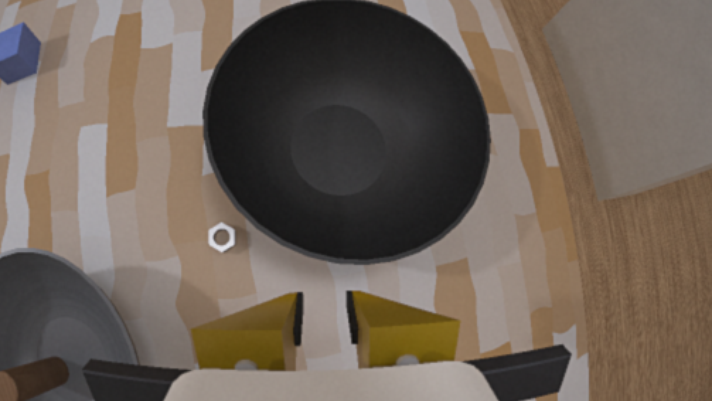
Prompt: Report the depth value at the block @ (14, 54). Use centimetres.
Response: 22.7 cm

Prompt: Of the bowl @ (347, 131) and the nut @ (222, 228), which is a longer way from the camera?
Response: The bowl

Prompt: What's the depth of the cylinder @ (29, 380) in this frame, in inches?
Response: 6.5 in

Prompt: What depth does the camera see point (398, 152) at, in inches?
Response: 12.3 in

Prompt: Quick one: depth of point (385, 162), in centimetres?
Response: 31.0 cm

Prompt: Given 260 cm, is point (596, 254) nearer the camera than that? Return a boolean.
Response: True

